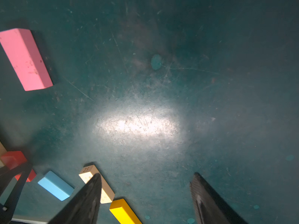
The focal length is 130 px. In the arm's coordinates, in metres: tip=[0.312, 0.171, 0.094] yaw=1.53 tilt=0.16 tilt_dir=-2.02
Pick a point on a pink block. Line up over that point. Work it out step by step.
Pink block: pixel (24, 58)
Where the gripper would land: (152, 124)
Offset right in the picture: about -0.143 m
Offset up in the picture: about 0.078 m
Picture right, in the arm's axes = (cos(yaw), sin(yaw)) = (cos(1.53), sin(1.53)) = (0.041, 0.999)
Picture up, in the arm's axes = (-sin(yaw), cos(yaw)) = (-0.999, 0.041)
Move = offset right * picture right + offset up * picture up = -0.143 * (0.041, 0.999) + 0.078 * (-0.999, 0.041) = (-0.084, -0.140) m
Target = tip + move = (0.312, 0.171) + (-0.084, -0.140) = (0.228, 0.031) m
Distance to move = sqrt((-0.084)^2 + (-0.140)^2) = 0.163 m
Lined up already (within 0.02 m)? 0.163 >= 0.02, so no
